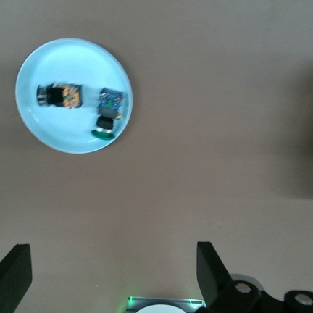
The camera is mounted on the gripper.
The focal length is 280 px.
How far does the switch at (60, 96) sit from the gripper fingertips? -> 31.5 cm.
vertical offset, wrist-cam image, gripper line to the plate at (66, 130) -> 5.4 cm up.
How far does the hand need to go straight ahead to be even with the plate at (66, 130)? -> 32.2 cm.
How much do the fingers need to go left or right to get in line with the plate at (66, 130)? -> 10.5 cm left.
